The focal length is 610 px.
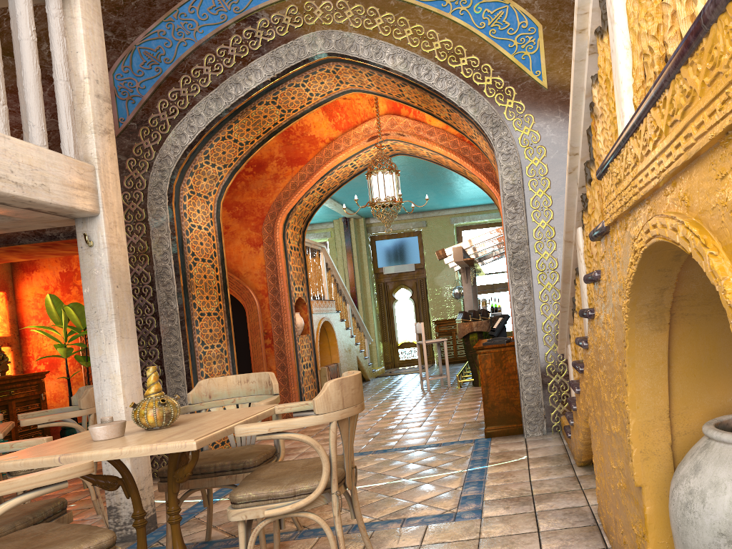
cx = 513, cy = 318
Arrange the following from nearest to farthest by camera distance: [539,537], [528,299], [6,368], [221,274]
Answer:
[539,537] < [528,299] < [221,274] < [6,368]

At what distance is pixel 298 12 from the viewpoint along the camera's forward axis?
21.8 ft

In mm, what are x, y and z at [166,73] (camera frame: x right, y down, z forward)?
(-3799, -2657, 6606)

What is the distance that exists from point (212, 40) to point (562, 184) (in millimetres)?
4140

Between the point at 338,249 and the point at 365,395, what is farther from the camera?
the point at 338,249

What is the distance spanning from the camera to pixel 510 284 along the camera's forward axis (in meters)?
6.70

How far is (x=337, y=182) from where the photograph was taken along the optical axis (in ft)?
34.9

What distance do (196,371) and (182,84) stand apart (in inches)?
124

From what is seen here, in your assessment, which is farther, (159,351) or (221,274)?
(221,274)

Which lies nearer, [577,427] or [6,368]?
[577,427]

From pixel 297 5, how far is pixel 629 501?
6.46 meters

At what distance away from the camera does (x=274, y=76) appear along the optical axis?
6585 millimetres

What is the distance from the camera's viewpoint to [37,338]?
9.87 m

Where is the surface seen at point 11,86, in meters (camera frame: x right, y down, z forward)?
(-5.51, -2.52, 6.63)

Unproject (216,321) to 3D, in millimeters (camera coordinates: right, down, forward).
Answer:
(-3602, 39, 7413)

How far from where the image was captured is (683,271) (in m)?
2.11

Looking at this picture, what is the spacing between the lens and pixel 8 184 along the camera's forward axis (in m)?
3.71

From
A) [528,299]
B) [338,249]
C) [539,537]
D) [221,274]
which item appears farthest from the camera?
[338,249]

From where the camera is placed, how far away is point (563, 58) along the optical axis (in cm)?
667

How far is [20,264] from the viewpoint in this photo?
9834 mm

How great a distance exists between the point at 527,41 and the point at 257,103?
3082mm

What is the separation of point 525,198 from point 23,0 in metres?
4.39

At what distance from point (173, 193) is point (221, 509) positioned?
358 centimetres
